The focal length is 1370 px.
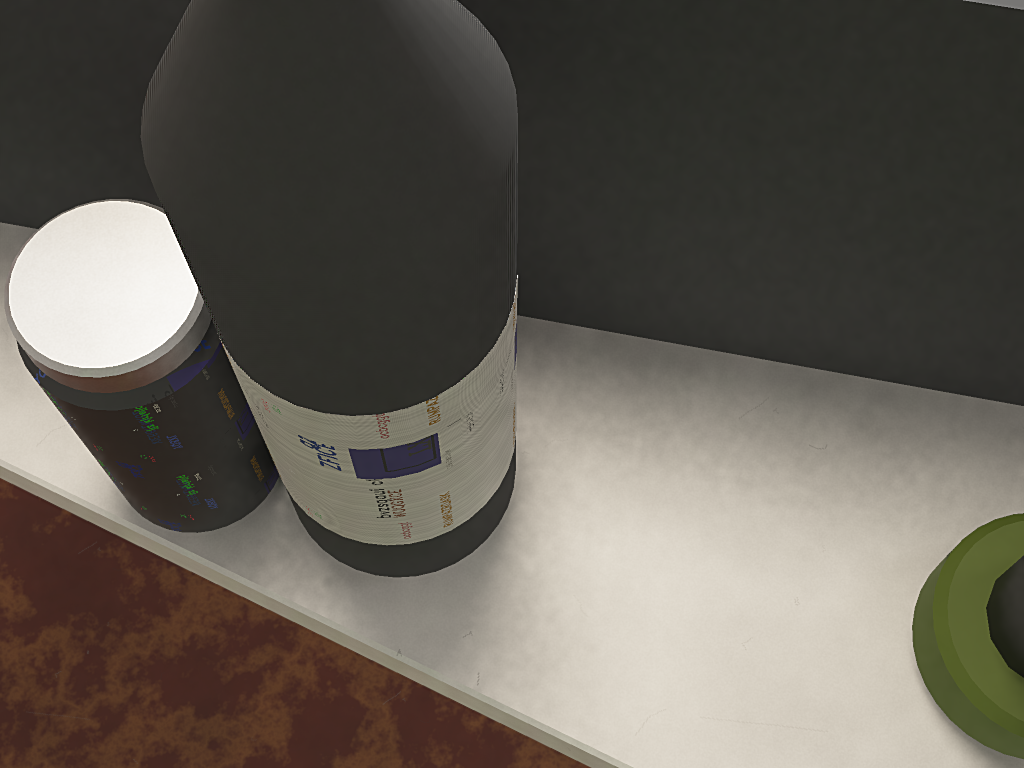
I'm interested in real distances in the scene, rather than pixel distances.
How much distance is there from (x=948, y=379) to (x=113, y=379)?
31.8 centimetres

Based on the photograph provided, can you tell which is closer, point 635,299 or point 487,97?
point 487,97

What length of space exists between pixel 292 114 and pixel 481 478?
202 mm

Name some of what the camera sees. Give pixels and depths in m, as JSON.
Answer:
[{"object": "jar", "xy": [138, 364], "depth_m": 0.395}]

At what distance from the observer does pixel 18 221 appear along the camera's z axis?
1.884 feet

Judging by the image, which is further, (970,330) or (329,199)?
(970,330)

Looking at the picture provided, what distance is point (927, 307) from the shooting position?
1.609 ft

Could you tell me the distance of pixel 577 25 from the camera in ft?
1.28

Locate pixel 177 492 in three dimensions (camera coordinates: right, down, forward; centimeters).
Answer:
(-11.6, 3.8, 47.6)

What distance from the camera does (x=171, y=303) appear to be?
15.83 inches

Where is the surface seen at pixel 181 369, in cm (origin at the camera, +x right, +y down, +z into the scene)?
(-9.9, -0.4, 41.2)

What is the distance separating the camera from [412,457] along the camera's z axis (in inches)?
16.04

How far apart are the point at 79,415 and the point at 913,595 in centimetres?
30.4

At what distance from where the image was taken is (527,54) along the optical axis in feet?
1.33

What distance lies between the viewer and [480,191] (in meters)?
0.31

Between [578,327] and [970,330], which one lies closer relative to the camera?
[970,330]

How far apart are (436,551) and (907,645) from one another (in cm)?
17.6

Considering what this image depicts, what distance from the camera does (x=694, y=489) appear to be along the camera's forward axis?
0.53 metres
